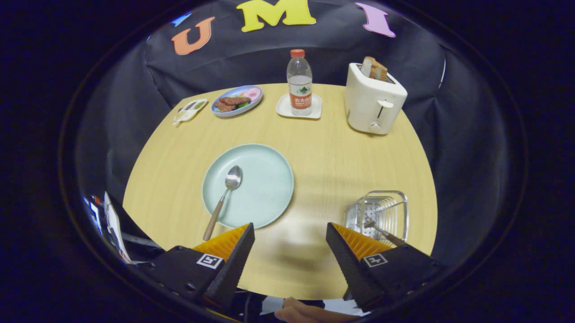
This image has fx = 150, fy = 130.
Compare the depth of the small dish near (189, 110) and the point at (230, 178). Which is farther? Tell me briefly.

The small dish near (189, 110) is deeper.

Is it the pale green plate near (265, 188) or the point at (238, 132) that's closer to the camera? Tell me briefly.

The pale green plate near (265, 188) is closest.

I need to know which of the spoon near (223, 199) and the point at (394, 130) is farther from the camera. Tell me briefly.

The point at (394, 130) is deeper.

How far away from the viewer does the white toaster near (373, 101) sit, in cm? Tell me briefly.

I'd say 25.0 cm.

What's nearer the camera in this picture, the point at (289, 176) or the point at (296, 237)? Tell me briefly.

The point at (296, 237), by the look of it.

